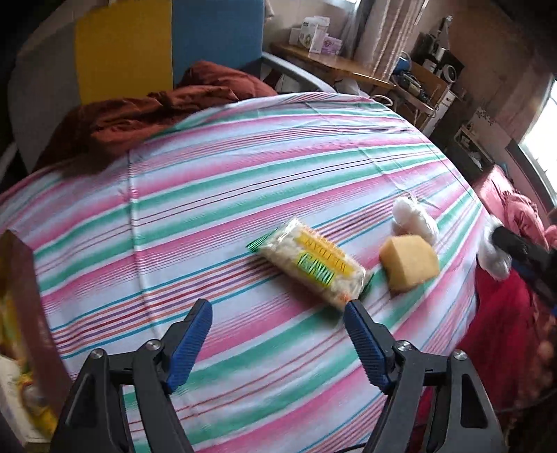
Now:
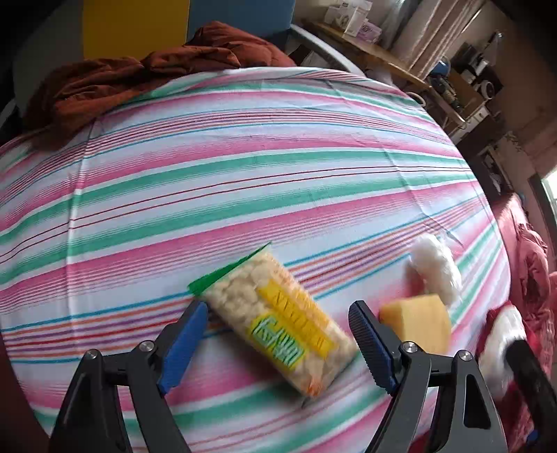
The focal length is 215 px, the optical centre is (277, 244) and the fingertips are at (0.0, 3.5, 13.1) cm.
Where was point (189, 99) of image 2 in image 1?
[207, 130]
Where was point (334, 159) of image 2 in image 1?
[323, 161]
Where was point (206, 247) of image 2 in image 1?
[251, 225]
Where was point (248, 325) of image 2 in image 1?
[293, 261]
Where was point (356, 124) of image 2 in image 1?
[334, 133]
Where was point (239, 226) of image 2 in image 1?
[270, 210]
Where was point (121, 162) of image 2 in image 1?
[168, 177]
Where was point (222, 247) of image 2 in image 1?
[261, 223]
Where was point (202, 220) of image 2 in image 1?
[243, 209]
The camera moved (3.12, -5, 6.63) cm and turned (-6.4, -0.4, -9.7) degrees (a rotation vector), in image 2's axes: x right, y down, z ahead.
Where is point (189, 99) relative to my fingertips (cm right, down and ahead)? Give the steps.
In image 1: (207, 130)
Lens distortion: too large to triangulate
Depth ≈ 19.5 cm
Right of the camera ≈ -10.4 cm
Down from the camera ≈ -17.1 cm
From the fingertips = (right, down, depth) - fingertips = (-10.4, -17.1, 19.5) - (0.0, 3.5, 13.1) = (-10.4, -20.6, 6.4) cm
Between the fingers? no
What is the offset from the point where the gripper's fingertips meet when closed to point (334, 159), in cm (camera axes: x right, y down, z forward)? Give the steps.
In image 1: (323, 161)
Lens distortion: too large to triangulate
Depth ≈ 21.2 cm
Right of the camera ≈ 6.1 cm
Down from the camera ≈ -9.1 cm
From the fingertips = (right, down, depth) - fingertips = (6.1, -9.1, 21.2) - (0.0, 3.5, 13.1) = (6.1, -12.6, 8.1) cm
Between the fingers? no
